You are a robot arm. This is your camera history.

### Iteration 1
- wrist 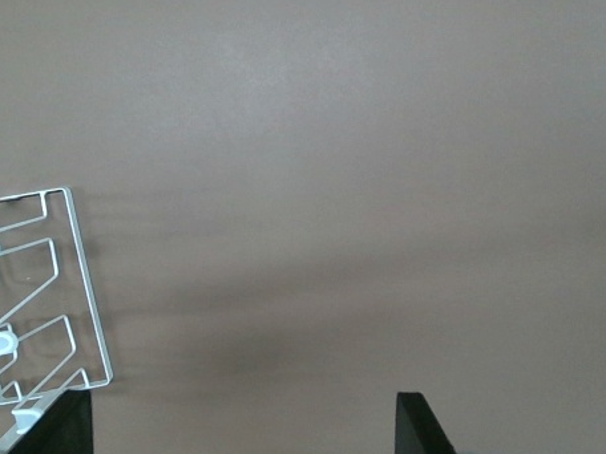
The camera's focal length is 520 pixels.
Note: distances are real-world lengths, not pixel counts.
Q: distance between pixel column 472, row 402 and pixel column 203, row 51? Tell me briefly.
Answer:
~49.8 cm

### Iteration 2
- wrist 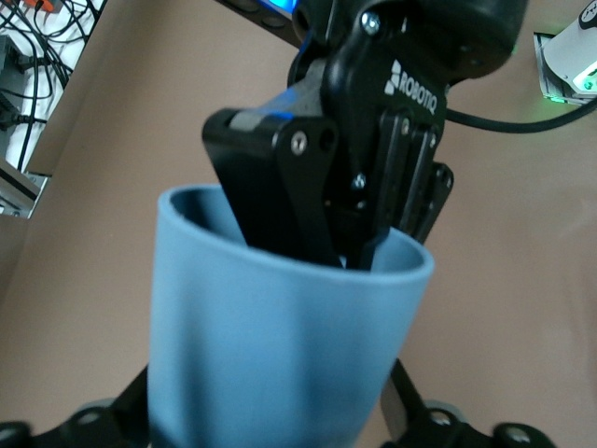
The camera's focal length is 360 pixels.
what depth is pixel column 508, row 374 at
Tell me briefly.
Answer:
Roughly 54.1 cm from the viewpoint.
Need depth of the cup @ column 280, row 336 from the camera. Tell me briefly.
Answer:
Estimated at 9.4 cm.
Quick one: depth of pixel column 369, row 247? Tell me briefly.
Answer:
About 14.5 cm.
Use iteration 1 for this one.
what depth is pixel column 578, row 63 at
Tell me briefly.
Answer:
56.1 cm.

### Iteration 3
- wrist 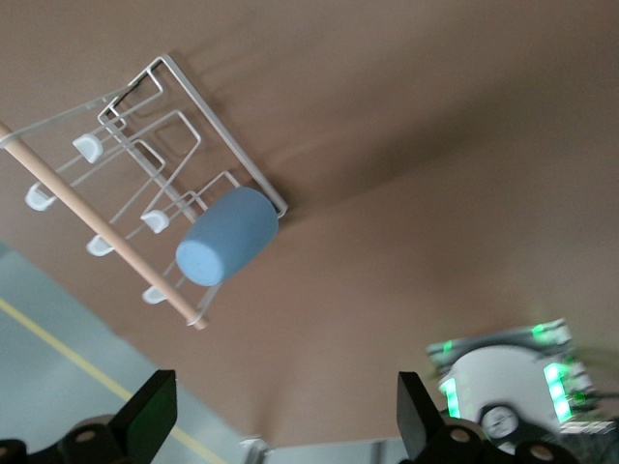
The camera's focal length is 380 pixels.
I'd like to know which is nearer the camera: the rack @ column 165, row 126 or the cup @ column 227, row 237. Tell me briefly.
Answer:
Closer: the cup
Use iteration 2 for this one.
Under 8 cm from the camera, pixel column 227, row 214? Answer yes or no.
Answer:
no
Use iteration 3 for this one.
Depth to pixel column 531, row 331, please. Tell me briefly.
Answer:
Depth: 52.6 cm.
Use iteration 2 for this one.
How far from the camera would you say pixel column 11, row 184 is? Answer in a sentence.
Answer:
Its depth is about 51.4 cm.
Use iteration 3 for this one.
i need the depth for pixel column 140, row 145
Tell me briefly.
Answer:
Approximately 47.8 cm.
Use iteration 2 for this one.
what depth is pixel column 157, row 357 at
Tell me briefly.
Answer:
Roughly 10.9 cm from the viewpoint.
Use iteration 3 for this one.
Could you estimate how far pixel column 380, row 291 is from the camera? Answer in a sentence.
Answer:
It's about 54.3 cm away.
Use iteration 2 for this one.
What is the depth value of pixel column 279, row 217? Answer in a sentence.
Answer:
It's 12.2 cm away.
